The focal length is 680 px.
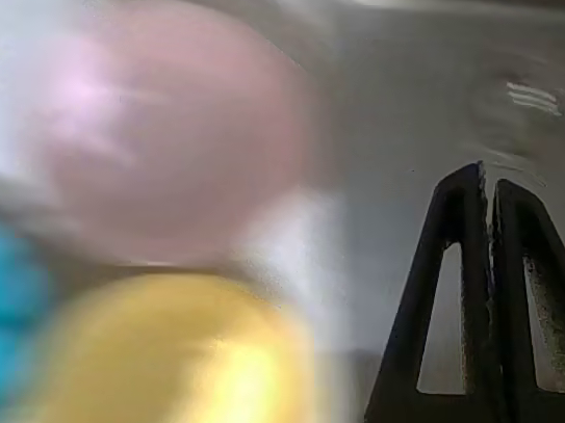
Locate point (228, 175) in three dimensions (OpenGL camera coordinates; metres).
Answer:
(-0.026, 0.019, -0.360)

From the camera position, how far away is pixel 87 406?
0.318m

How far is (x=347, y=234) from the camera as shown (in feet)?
1.234

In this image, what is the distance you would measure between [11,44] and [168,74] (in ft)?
0.244

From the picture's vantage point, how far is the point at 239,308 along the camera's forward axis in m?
0.336

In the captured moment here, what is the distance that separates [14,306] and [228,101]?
0.141m

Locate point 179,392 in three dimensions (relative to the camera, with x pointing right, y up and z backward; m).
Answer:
(-0.050, -0.091, -0.355)

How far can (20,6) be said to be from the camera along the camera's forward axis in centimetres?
36.2

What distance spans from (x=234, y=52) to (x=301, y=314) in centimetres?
13.9

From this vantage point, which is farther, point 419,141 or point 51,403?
point 419,141

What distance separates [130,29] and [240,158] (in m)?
0.081

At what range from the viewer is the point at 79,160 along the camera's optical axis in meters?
0.350

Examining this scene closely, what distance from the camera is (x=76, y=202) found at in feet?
1.142

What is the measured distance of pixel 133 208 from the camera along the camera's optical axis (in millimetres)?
350

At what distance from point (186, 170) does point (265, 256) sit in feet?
0.196

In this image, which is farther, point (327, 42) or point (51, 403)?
point (327, 42)

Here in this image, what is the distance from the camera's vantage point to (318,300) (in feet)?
1.202

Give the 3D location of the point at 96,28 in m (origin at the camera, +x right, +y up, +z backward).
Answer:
(-0.081, 0.082, -0.324)

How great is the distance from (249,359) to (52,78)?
0.170m

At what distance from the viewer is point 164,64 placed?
1.155 feet

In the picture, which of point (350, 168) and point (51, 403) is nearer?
point (51, 403)
